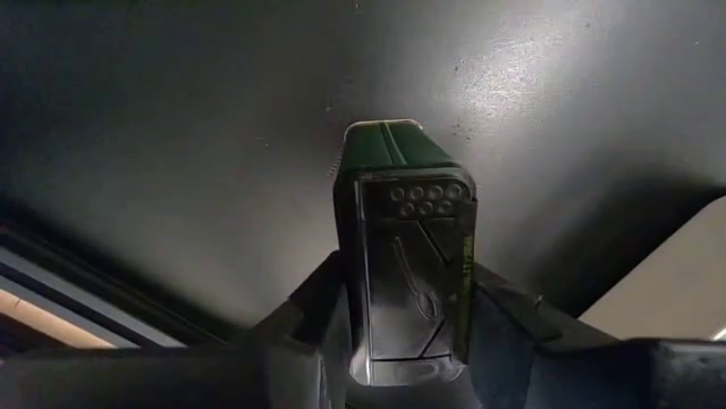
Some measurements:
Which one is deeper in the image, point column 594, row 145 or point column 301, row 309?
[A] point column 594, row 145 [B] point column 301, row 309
A
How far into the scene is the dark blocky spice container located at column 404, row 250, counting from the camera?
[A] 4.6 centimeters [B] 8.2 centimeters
B
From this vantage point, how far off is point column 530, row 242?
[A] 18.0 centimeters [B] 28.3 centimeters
A
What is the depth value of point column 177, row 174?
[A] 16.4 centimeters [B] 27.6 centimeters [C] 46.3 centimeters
A
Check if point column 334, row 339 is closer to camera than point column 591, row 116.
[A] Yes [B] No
A
